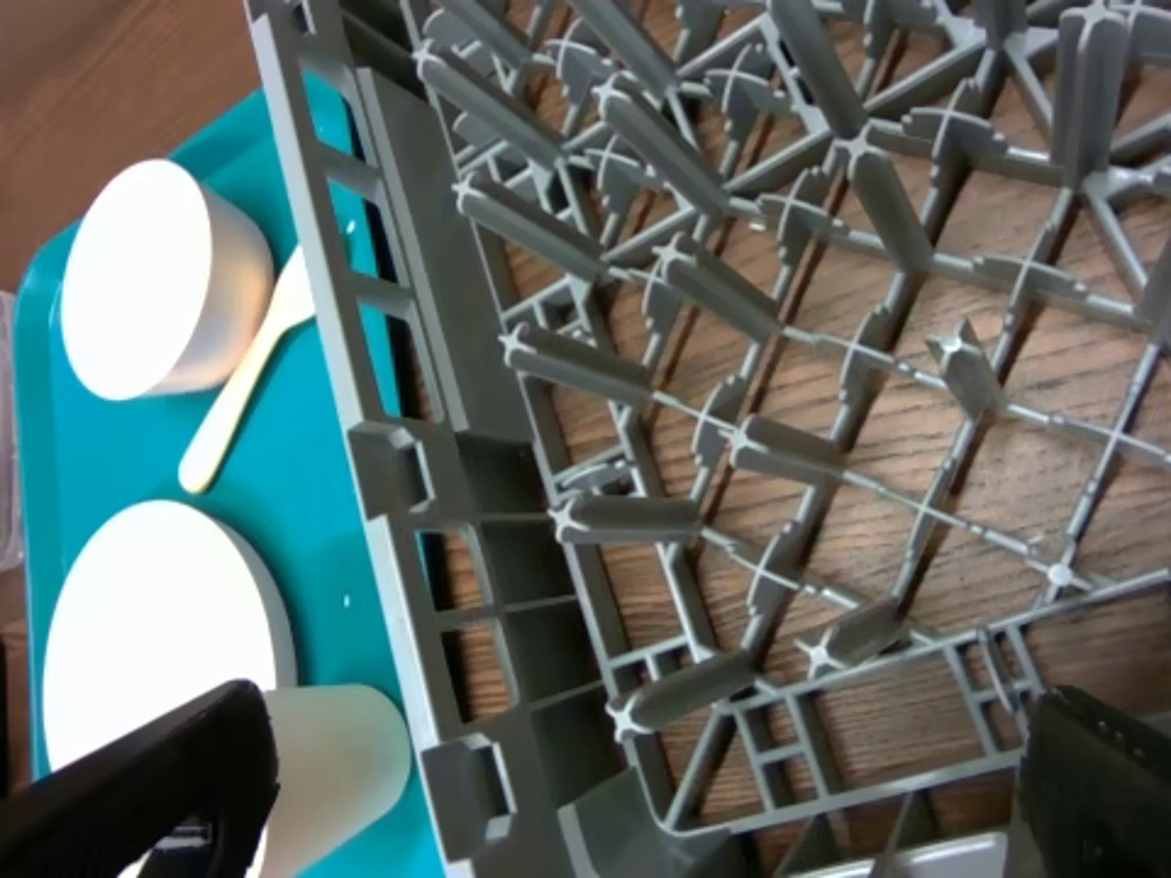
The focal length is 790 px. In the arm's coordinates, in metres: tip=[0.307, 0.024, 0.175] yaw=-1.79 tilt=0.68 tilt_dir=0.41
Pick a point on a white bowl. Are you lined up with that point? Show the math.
White bowl: at (169, 276)
Going straight down, the gripper lands at: (820, 632)
Error right in the image: about -0.321 m
Error up in the image: about 0.136 m
Image right, in the arm's axes = (cos(yaw), sin(yaw)) = (cos(-1.79), sin(-1.79)) = (-0.217, -0.976)
Image up, in the arm's axes = (-sin(yaw), cos(yaw)) = (0.976, -0.217)
Move = error right * image right + error up * image up = -0.321 * (-0.217, -0.976) + 0.136 * (0.976, -0.217) = (0.202, 0.284) m
Target = tip + move = (0.307, 0.024) + (0.202, 0.284) = (0.509, 0.308) m
Distance to move = sqrt(0.202^2 + 0.284^2) = 0.349 m
Lined up (within 0.02 m)? 0.349 >= 0.02, so no
